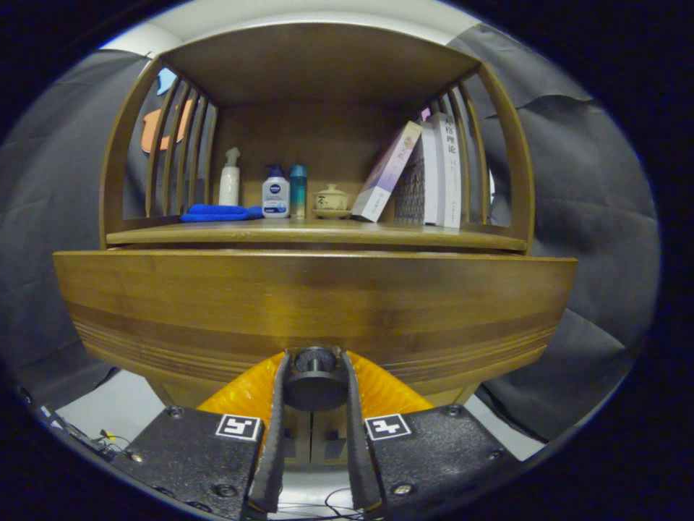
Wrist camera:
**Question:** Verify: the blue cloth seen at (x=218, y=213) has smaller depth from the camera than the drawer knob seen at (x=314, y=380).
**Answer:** no

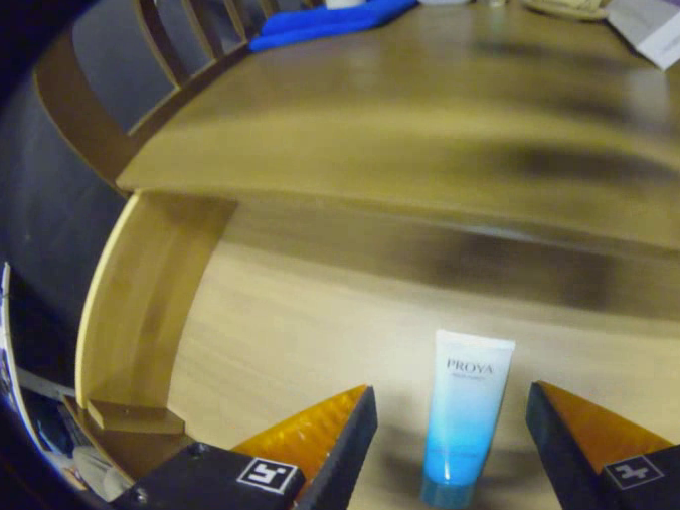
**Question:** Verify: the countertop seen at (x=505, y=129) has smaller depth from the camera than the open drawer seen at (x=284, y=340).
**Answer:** yes

